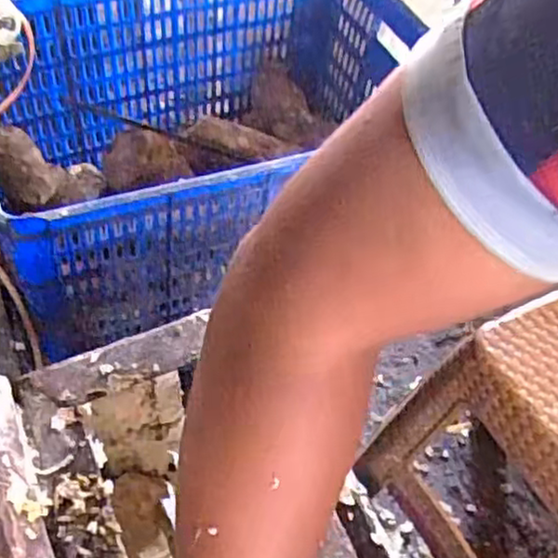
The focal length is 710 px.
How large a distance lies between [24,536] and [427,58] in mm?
309

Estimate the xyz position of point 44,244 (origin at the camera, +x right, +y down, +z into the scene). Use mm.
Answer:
(-264, -39, 775)

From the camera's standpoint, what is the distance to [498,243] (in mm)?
251

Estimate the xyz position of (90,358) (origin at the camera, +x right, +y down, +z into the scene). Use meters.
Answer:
(-0.127, 0.053, 0.464)

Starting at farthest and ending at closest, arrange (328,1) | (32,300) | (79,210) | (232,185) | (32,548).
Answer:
1. (328,1)
2. (32,300)
3. (232,185)
4. (79,210)
5. (32,548)

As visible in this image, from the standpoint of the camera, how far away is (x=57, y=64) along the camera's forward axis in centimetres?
102.0

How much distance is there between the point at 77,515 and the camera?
0.41m

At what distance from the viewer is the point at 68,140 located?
44.43 inches

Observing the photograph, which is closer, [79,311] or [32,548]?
[32,548]

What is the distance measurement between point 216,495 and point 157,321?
64.5 cm

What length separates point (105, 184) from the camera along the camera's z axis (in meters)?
1.05

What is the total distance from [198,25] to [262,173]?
425 mm

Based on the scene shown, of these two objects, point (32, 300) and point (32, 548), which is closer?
point (32, 548)

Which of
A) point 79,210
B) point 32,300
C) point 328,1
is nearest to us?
point 79,210

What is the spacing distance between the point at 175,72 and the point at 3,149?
1.002 feet

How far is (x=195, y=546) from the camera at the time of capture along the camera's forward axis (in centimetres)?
33.2

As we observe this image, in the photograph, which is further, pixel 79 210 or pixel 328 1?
pixel 328 1

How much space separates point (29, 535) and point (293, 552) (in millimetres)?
152

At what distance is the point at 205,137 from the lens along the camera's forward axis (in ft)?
3.50

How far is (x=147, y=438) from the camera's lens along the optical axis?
0.60 m

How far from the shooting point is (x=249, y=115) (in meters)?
1.27

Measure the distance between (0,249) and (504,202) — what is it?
661mm

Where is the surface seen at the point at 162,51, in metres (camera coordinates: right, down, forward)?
(-0.182, -0.348, 1.095)
